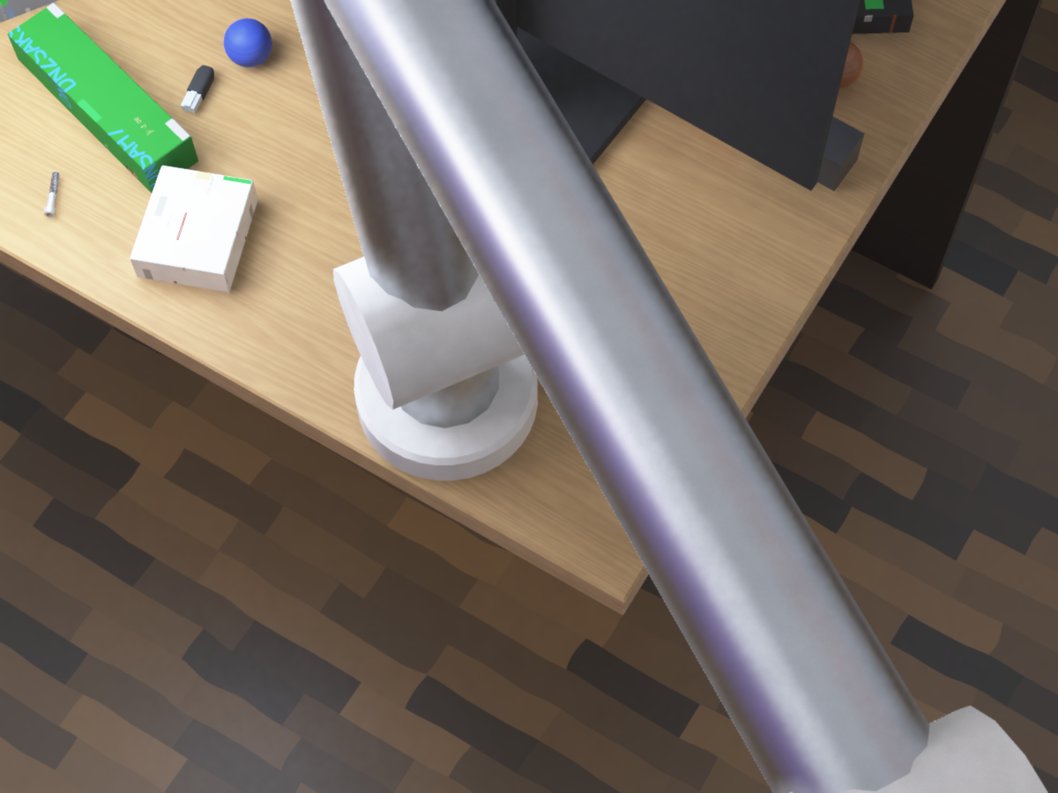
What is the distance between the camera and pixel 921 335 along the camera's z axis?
2178mm

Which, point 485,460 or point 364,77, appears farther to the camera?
point 485,460

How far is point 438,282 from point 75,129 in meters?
0.461

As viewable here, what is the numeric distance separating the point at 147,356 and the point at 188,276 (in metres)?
0.780

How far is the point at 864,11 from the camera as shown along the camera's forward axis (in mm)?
1518

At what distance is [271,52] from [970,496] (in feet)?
3.238

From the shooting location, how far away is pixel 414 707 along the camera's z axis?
6.489 ft

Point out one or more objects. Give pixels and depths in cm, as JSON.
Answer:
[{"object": "ball", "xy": [248, 42], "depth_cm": 149.5}]

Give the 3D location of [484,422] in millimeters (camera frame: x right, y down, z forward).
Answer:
(-32, 19, 1338)

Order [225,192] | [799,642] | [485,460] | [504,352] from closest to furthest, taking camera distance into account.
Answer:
[799,642] → [504,352] → [485,460] → [225,192]

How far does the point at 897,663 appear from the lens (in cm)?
199.5

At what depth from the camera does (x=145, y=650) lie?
2009 millimetres

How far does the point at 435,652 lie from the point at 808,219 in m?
0.764

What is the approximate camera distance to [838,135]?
4.748 ft

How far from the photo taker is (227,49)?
1.503 metres

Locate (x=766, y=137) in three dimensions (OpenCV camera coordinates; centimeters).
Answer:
(17.2, -18.7, 132.9)

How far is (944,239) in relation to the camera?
2.109m

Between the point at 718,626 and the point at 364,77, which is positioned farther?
the point at 364,77
